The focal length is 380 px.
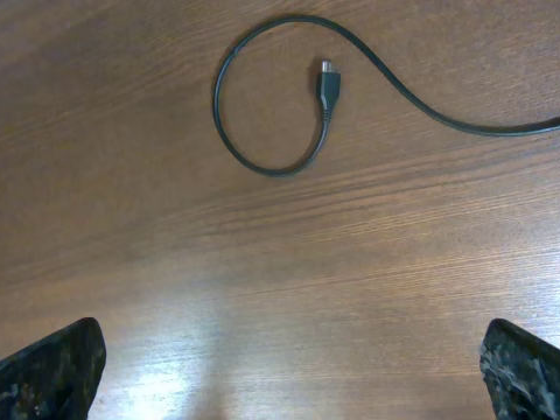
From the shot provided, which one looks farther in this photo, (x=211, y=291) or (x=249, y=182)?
(x=211, y=291)

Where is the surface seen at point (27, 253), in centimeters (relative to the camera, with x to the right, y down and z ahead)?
(-34.4, 6.0, 52.3)

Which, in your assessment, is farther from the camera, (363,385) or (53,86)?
(53,86)

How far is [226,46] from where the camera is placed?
1.219 ft

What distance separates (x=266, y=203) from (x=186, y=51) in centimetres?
17.6

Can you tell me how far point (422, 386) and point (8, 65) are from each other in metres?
0.60

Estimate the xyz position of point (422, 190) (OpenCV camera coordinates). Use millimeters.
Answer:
(128, -17, 334)

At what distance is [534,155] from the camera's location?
0.30 m

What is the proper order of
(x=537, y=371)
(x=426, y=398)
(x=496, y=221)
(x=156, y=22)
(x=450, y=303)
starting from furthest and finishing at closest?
(x=156, y=22)
(x=426, y=398)
(x=450, y=303)
(x=496, y=221)
(x=537, y=371)

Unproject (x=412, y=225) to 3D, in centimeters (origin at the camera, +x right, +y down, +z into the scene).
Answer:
(12.1, 1.4, 34.2)

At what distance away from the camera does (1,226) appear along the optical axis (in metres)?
0.53

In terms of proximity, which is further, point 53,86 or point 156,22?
point 53,86

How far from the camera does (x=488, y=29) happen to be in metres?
0.29

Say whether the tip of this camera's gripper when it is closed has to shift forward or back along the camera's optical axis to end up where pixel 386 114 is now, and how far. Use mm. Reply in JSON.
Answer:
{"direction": "forward", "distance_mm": 237}

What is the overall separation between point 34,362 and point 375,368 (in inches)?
14.32

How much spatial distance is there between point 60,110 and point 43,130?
1.52 inches

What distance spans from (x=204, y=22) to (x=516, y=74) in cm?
28.6

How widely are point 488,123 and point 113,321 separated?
1.570 ft

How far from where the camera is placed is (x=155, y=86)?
1.337 ft

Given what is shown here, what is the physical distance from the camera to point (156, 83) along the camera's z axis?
1.333 feet

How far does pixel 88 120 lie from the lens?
44.6cm

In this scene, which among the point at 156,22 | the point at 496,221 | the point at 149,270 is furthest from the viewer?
the point at 149,270

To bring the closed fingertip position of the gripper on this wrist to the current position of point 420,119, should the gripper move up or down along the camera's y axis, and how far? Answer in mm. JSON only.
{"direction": "up", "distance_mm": 113}

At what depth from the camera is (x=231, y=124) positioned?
38.5 centimetres

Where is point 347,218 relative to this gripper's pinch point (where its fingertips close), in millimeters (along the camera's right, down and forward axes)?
(62, -26, 267)

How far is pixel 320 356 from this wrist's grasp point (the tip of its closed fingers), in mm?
330

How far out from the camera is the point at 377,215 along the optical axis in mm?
351
